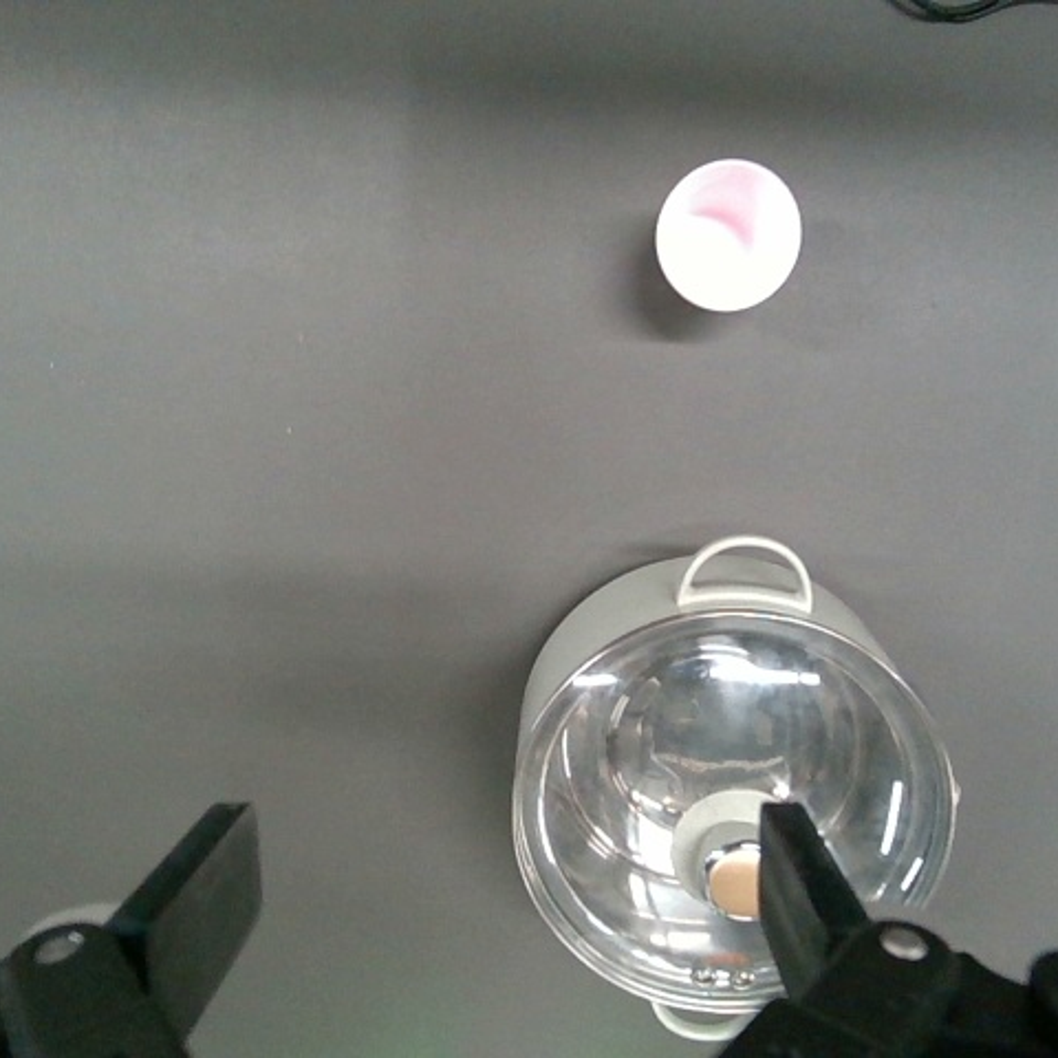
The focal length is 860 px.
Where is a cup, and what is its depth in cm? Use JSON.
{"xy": [730, 234], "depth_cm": 52.3}
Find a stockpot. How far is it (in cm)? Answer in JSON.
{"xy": [730, 796], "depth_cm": 42.7}
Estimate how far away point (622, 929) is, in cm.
48.6
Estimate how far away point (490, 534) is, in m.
0.575
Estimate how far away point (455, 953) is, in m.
0.642
